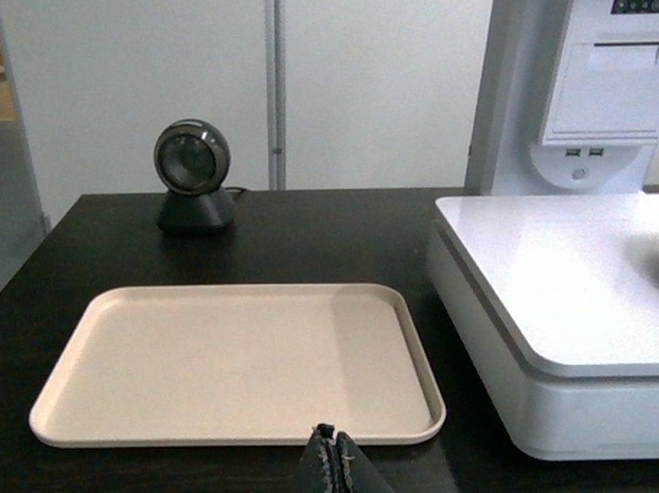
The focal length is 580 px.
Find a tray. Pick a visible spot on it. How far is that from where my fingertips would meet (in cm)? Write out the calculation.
Where the fingertips would meet: at (327, 452), depth: about 10.0 cm
Tray: at (173, 365), depth: about 49.5 cm
Ahead = object depth - fingertip depth = 49.5 - 10.0 = 39.5 cm
Right of the fingertips: about -9.6 cm
Down from the fingertips: about 1.5 cm
Distance = sqrt(ahead^2 + right^2 + down^2) = sqrt(39.5^2 + (-9.6)^2 + 1.5^2) = 40.7 cm
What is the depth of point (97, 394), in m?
0.463
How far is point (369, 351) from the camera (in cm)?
50.3
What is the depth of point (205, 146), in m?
0.688
